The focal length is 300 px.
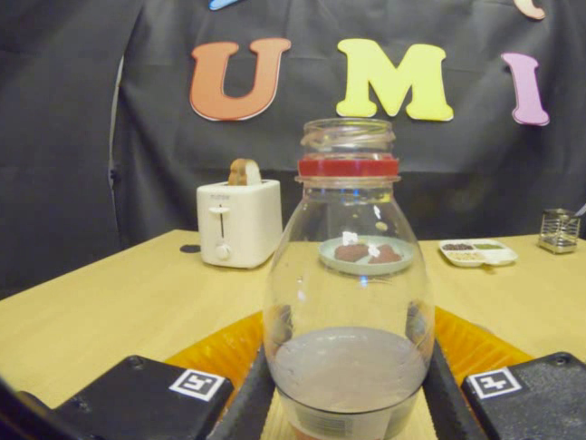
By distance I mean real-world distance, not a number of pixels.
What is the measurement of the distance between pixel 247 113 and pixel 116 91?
0.479 m

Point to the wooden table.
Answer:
(120, 298)

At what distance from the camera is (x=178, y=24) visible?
0.740 meters

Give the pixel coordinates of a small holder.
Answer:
(559, 229)

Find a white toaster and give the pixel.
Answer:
(238,222)

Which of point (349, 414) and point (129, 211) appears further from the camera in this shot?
point (129, 211)

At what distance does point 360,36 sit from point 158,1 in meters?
0.757

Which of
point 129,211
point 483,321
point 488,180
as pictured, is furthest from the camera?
point 129,211

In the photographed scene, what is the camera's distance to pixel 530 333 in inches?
8.94

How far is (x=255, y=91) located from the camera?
0.764m

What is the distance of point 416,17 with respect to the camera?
68.1 cm

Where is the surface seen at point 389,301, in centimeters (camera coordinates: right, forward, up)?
(2.7, 8.2, -2.8)

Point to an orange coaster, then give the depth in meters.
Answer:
(220,354), 0.101 meters

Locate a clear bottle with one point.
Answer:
(349, 282)

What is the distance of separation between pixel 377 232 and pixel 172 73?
0.950 m

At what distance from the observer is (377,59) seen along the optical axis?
0.719 metres

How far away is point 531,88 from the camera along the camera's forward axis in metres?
0.650

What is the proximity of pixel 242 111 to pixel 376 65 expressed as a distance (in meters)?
0.415

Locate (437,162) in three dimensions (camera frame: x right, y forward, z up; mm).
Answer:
(395, 731, 177)

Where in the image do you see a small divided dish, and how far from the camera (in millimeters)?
(480,253), 509 millimeters

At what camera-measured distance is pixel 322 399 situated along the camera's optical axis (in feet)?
0.270

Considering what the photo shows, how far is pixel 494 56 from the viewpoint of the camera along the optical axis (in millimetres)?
658

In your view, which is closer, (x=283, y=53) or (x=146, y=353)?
(x=146, y=353)
